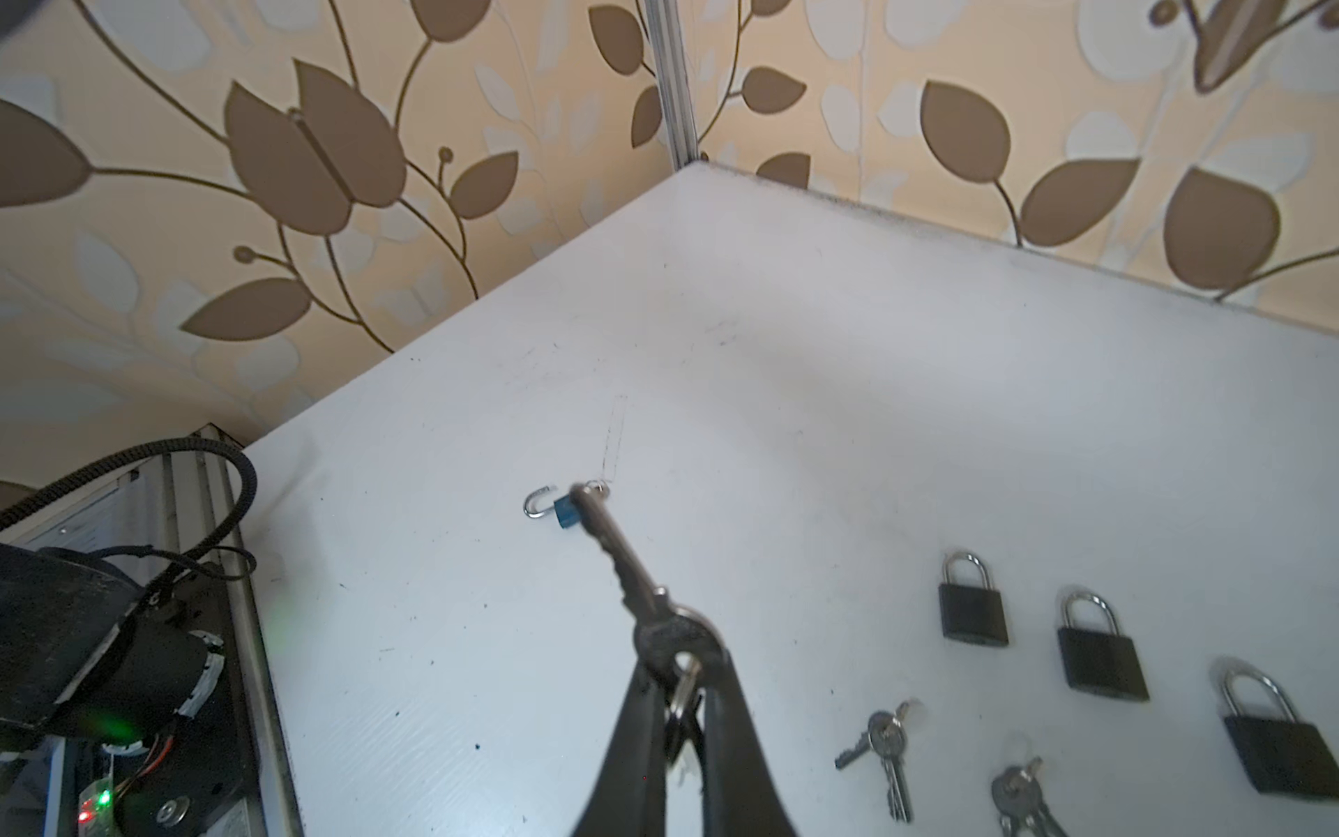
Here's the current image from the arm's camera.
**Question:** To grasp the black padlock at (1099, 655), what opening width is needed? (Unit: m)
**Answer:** I'd estimate 0.037m.

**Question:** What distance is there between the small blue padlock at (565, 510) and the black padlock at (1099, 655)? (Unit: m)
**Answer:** About 0.337m apart.

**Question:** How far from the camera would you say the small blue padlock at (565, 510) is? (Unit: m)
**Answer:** That's 0.364m.

